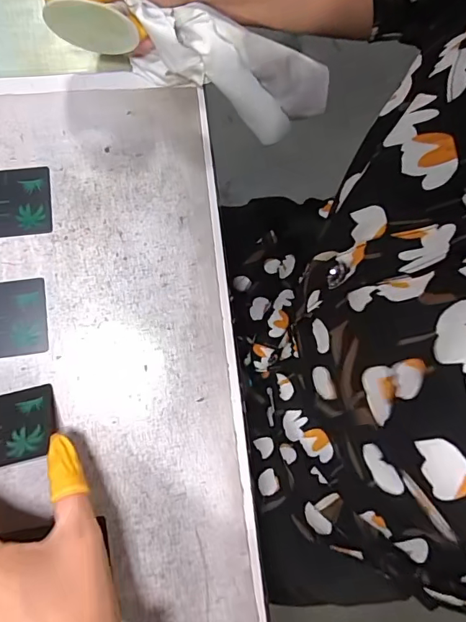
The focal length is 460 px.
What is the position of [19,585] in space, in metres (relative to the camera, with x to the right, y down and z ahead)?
(-0.095, 0.117, 0.210)

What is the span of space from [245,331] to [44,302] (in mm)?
217

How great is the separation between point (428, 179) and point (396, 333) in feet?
0.216

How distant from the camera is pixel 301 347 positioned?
270mm

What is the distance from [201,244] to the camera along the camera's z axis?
31.0 cm

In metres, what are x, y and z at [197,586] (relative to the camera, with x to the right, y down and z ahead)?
(-0.024, 0.157, 0.295)

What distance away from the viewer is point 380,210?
211mm

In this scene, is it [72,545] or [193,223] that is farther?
[193,223]

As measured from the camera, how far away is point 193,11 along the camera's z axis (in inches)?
11.11

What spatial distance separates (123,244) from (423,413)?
20.4 cm

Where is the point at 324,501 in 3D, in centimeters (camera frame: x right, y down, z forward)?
(6.5, 14.0, 39.0)

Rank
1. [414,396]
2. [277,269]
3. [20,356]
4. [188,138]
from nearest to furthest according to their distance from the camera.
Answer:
[414,396] → [20,356] → [188,138] → [277,269]

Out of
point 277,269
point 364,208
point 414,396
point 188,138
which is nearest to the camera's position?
point 414,396

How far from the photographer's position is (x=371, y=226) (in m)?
0.214

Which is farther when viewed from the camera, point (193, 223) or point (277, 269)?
point (277, 269)

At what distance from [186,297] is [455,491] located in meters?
0.182

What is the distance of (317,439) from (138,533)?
5.62 inches

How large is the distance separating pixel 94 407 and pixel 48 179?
0.158 metres

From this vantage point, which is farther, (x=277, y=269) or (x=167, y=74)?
(x=277, y=269)

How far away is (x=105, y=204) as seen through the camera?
302mm

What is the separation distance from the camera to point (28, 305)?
0.288 meters

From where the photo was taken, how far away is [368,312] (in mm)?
206

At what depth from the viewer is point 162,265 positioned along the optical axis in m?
0.306
